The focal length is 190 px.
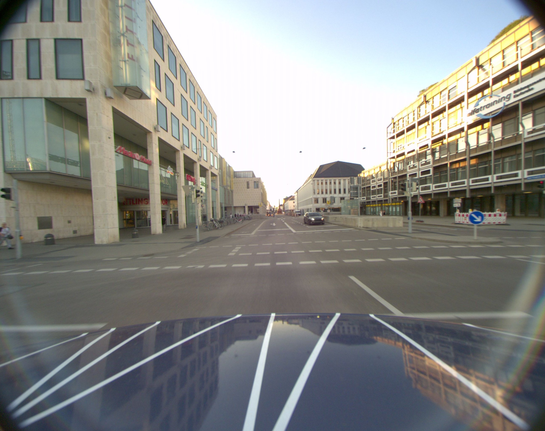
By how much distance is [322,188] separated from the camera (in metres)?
67.8

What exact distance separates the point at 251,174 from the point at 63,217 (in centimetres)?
5795

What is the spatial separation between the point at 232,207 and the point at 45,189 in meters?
57.0

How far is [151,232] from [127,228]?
9.74m

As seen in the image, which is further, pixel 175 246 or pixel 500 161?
pixel 500 161

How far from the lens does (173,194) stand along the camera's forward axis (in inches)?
1053

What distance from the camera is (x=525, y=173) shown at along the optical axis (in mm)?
19223

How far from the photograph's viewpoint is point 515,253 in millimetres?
6641

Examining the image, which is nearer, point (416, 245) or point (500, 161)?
point (416, 245)

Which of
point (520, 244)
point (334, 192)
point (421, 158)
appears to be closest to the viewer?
point (520, 244)

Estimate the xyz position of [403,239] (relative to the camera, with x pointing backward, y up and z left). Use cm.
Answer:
(-1036, -117, -704)

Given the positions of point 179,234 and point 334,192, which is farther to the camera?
point 334,192

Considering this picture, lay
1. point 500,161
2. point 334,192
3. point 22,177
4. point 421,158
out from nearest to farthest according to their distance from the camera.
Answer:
point 22,177 < point 500,161 < point 421,158 < point 334,192

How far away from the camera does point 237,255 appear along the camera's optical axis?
8.24 m

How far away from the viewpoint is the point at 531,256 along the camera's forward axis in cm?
622

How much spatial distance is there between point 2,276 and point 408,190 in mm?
18794

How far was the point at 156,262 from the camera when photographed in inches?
300

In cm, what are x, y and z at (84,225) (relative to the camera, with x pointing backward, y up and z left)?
(-1696, -67, 1675)

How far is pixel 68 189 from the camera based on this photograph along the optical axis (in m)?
15.6

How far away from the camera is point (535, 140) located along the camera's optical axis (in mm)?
19173

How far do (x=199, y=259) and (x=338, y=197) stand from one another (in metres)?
65.8

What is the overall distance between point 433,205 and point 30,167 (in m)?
56.6

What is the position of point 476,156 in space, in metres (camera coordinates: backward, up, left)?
(-24.36, 7.83, -25.84)
